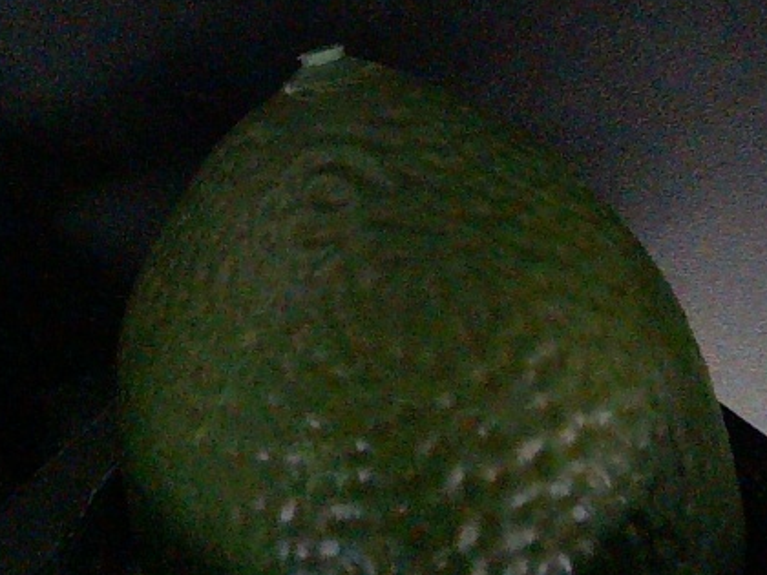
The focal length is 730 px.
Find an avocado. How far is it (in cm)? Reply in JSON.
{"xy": [430, 384], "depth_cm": 6.0}
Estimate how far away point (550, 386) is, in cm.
6.1
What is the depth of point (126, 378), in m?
0.07
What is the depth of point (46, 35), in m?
0.11
